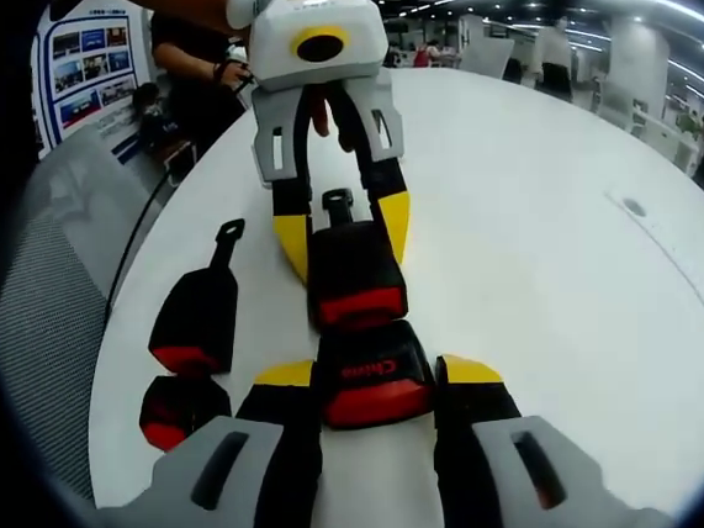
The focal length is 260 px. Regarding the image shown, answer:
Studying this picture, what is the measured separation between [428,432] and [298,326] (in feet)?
0.312

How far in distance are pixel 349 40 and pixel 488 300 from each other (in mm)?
167

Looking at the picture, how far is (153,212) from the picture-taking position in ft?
0.973

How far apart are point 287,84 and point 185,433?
0.635ft

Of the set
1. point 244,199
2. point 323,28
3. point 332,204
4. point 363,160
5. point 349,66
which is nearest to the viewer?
point 323,28

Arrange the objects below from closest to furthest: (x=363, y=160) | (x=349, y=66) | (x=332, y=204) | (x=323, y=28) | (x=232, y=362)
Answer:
(x=323, y=28), (x=349, y=66), (x=232, y=362), (x=363, y=160), (x=332, y=204)

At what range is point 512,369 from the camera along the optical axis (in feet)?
0.364

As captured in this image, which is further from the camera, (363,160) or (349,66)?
(363,160)

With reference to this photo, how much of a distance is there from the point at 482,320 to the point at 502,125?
41.6 centimetres

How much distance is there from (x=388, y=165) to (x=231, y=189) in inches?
9.58

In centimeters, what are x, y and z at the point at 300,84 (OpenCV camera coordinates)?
(-3.4, -10.8, 13.0)

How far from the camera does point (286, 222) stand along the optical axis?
0.158 meters

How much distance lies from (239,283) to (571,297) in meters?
0.239

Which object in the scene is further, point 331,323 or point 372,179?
point 372,179

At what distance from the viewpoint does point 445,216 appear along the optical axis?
20.5 cm

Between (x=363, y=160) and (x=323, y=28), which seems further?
(x=363, y=160)

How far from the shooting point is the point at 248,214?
255mm

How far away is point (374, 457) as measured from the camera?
0.315 ft

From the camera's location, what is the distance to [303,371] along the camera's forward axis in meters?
0.096

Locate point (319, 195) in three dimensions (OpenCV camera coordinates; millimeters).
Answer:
(-33, -68, 255)

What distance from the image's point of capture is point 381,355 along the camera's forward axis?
110 millimetres

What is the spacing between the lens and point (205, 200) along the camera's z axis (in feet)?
0.998

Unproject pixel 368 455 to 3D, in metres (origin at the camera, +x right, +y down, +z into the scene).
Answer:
(0.006, 0.089, 0.097)
